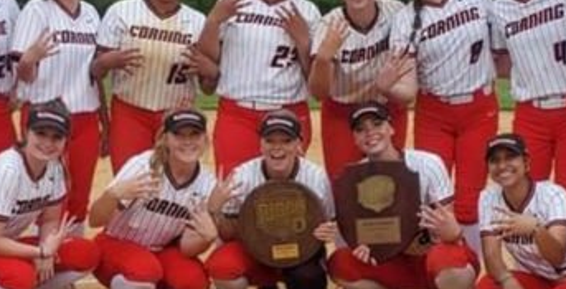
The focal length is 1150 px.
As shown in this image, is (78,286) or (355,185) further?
(78,286)

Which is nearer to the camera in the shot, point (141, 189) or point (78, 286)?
point (141, 189)

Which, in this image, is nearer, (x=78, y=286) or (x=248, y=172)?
(x=248, y=172)

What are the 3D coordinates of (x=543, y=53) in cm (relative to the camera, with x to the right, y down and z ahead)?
(124, -44, 560)

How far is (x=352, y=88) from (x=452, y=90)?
0.49 m

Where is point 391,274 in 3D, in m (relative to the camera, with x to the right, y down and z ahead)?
(0.51, 0.61, 5.46)

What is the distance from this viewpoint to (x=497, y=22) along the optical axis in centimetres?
576

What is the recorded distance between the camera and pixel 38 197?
5.19 meters

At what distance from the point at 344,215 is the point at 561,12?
4.74ft

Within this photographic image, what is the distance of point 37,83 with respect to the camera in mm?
5673

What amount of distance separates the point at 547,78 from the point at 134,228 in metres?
2.09

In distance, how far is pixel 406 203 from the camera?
17.4 ft

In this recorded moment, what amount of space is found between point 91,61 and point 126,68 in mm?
191

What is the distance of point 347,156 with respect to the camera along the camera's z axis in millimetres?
5849

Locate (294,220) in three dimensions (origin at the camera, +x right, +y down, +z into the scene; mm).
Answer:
(51, 343, 5242)

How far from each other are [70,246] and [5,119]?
802mm

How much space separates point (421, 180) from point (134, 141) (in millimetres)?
1520

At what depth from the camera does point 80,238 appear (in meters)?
5.44

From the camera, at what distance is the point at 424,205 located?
17.4 ft

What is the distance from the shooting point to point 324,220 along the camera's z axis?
5.29 m

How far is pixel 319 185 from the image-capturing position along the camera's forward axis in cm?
540
